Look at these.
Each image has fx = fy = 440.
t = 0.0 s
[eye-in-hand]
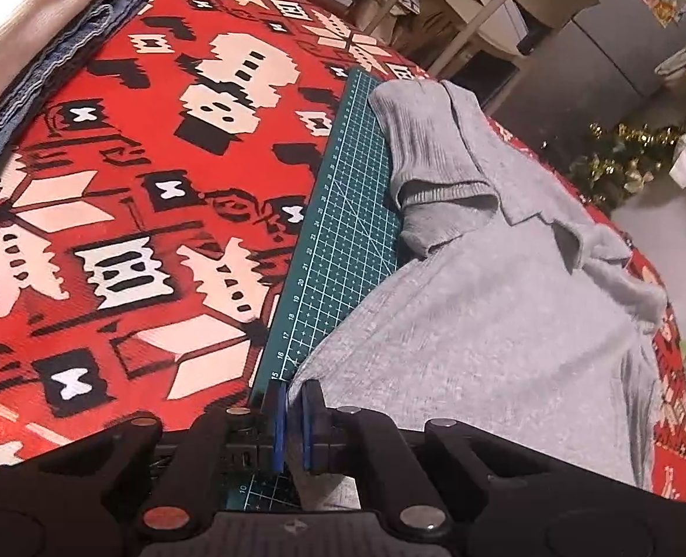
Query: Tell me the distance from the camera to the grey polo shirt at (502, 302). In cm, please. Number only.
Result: 26.1
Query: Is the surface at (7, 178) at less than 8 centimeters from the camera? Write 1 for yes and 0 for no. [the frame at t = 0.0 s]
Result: 0
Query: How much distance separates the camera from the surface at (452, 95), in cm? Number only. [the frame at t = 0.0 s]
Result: 37.1
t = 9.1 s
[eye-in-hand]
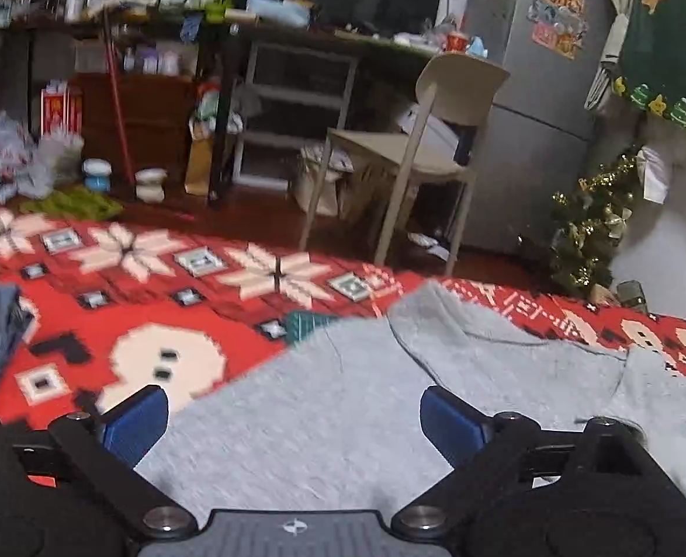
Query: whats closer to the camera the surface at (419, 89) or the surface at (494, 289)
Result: surface at (494, 289)
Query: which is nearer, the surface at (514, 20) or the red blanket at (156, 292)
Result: red blanket at (156, 292)
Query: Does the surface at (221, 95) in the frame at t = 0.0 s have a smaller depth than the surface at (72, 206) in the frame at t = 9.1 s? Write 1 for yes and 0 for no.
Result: 1
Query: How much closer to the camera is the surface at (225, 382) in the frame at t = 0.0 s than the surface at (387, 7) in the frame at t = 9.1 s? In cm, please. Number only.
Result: 151.9
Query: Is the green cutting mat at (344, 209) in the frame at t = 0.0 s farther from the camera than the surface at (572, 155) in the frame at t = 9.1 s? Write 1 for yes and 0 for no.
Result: 0
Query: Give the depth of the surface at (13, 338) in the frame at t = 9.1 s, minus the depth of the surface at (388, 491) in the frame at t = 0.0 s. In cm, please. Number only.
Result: 13.5
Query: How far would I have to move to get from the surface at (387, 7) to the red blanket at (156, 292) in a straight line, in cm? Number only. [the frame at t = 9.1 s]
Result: 189.2
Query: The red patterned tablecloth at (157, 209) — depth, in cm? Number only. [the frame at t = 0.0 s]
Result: 18.7
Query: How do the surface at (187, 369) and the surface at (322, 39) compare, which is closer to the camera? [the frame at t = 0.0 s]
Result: surface at (187, 369)
